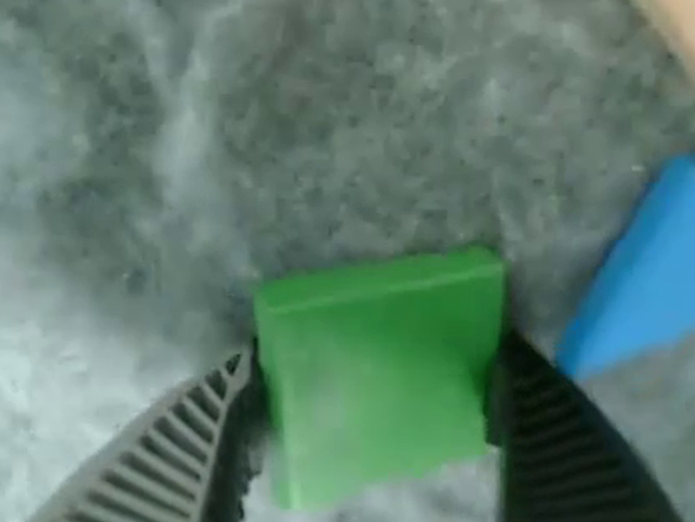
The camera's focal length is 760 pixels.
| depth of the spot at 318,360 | 108 millimeters |
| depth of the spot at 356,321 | 107 millimeters |
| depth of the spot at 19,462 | 132 millimeters |
